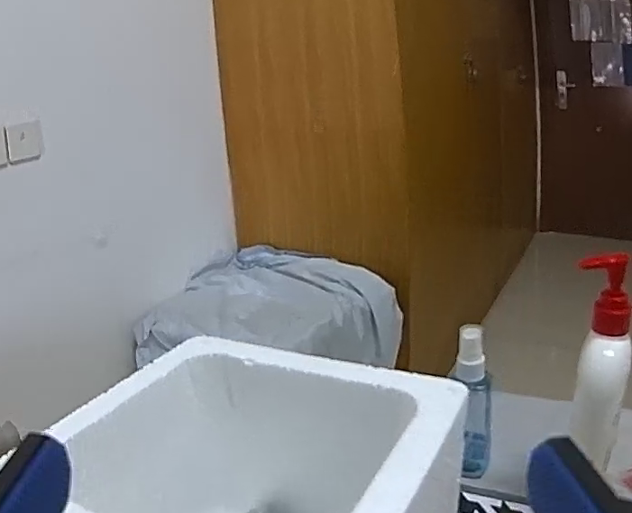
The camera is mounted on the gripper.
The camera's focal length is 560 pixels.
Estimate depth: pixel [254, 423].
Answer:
Estimated at 33.6cm.
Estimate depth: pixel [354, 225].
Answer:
Estimated at 156.8cm.
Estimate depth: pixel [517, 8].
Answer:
Estimated at 287.6cm.
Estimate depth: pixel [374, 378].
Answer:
Estimated at 28.6cm.
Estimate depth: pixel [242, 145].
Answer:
Estimated at 168.2cm.
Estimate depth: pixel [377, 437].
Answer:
Estimated at 28.4cm.
